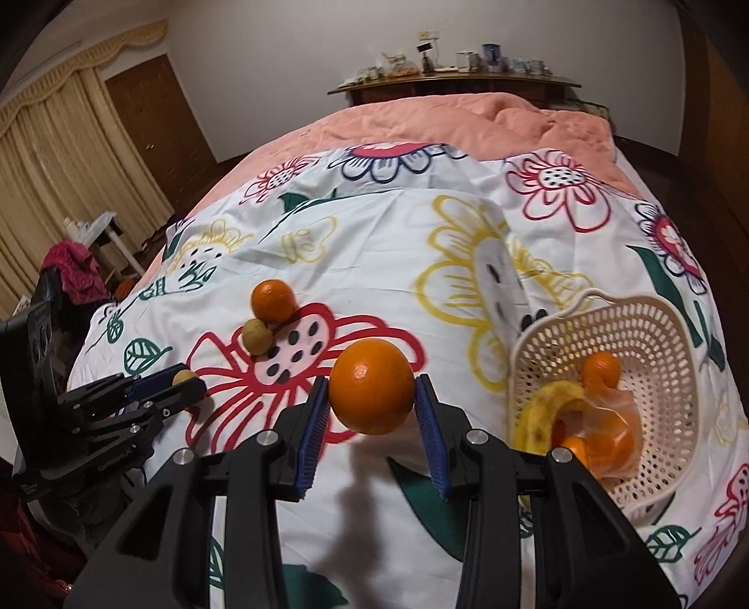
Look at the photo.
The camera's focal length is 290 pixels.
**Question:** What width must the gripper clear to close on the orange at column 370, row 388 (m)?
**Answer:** 0.035 meters.

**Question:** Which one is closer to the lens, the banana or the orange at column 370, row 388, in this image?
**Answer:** The orange.

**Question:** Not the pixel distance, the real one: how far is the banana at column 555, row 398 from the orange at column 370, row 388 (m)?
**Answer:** 0.173 meters.

